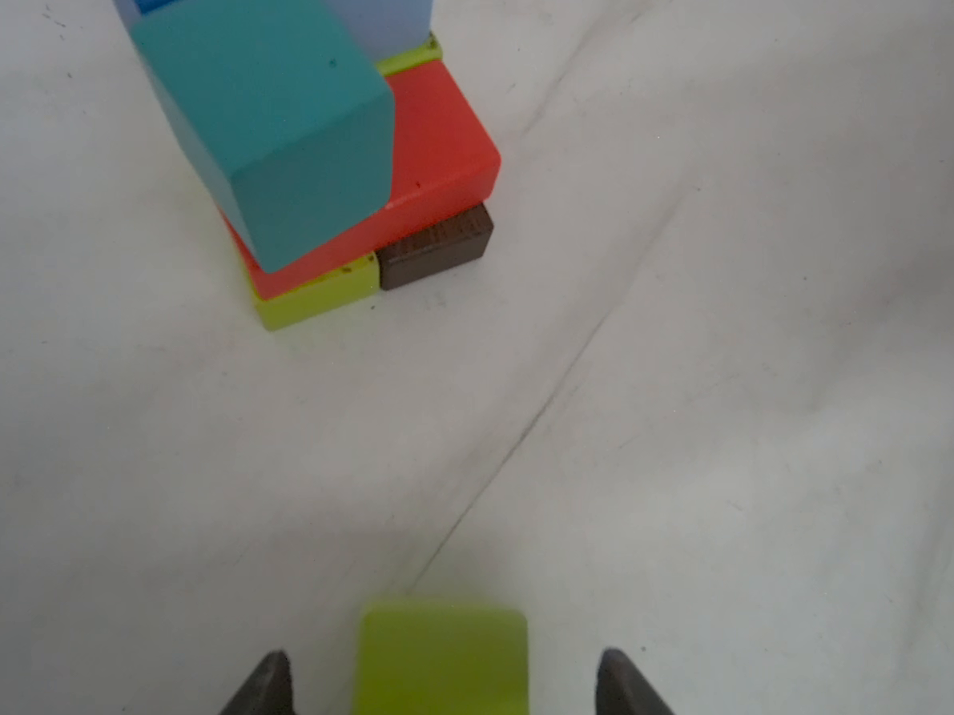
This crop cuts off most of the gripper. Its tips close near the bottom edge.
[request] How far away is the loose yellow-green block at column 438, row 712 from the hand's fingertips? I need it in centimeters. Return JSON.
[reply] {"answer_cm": 0.4}
